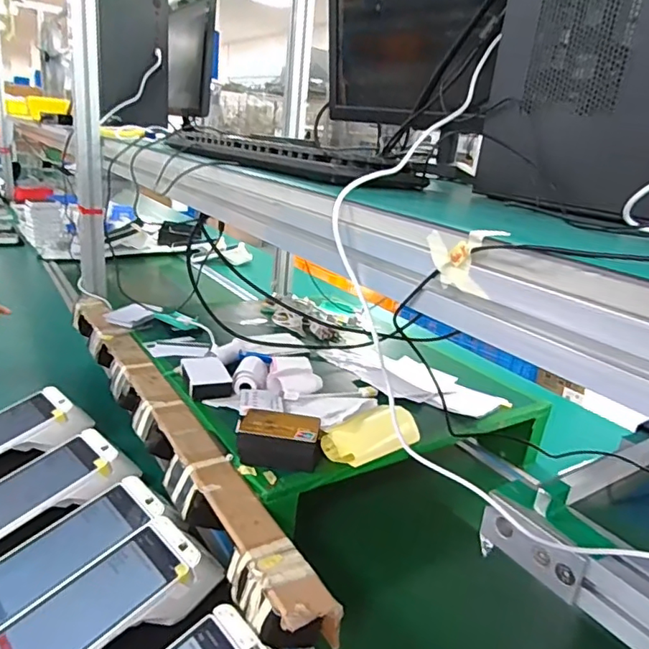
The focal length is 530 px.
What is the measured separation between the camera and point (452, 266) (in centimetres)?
31.3

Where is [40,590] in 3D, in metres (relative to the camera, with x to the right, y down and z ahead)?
(-0.265, 0.249, 0.499)

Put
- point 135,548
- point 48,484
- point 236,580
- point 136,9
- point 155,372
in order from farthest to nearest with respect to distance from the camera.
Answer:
point 136,9 → point 155,372 → point 48,484 → point 135,548 → point 236,580

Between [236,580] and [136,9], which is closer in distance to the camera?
[236,580]

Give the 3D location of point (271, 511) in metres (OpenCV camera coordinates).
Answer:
(-0.056, 0.194, 0.554)

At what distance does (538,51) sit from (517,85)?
0.030 m

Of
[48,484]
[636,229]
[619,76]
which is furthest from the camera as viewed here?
[48,484]

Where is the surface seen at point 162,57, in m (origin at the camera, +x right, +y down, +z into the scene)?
(-0.387, -0.637, 1.274)

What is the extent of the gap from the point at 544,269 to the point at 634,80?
0.778 feet

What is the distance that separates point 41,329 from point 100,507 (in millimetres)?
834

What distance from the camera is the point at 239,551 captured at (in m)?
0.481

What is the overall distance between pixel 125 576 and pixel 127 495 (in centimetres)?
10.8

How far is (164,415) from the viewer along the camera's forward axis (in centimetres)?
68.4

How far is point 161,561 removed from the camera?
1.655 ft

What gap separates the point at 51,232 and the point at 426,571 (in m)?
1.543

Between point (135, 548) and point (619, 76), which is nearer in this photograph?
point (619, 76)

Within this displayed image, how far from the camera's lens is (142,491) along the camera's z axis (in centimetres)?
58.7

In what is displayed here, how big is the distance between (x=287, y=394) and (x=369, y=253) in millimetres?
366

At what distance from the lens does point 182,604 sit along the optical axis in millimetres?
505

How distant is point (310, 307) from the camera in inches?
41.76

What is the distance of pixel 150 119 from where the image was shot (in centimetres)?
131.1

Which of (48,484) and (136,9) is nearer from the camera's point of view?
(48,484)

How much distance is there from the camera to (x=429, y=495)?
2.363ft
